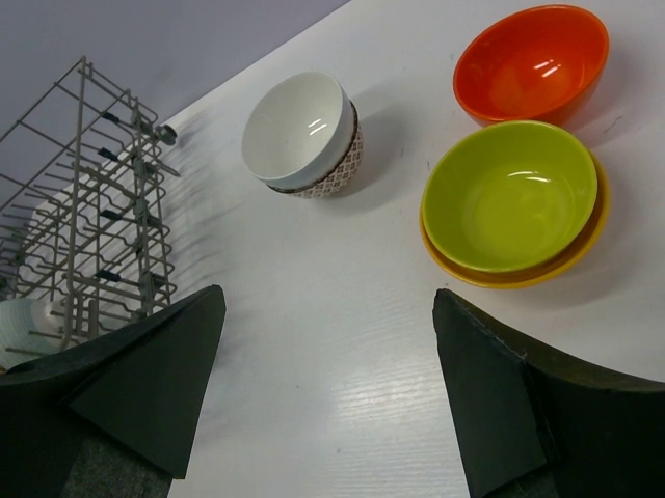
Given pixel (530, 45) and pixel (103, 145), return the one farther from the camera.
Answer:
pixel (103, 145)
How far do you reckon pixel (103, 145) is from the patterned bowl seen at (339, 176) (inches)? Just the number.
Answer:
21
Who's farther from the camera here, the yellow bowl seen at (584, 245) or the patterned bowl seen at (339, 176)?
Answer:
patterned bowl
Distance of the white bowl seen at (299, 127) from the lens (inches)? Just the number.
Answer:
16
what's the real distance the yellow bowl seen at (584, 245) to the white bowl seen at (299, 127)
In inches, please. Just the number.
Answer:
11
Quick one: pixel (573, 177) nearer the lens than pixel (286, 31)? True or false?
Answer:
True
Distance, pixel (513, 185) to pixel (323, 44) (inches)? Just the number.
Answer:
14
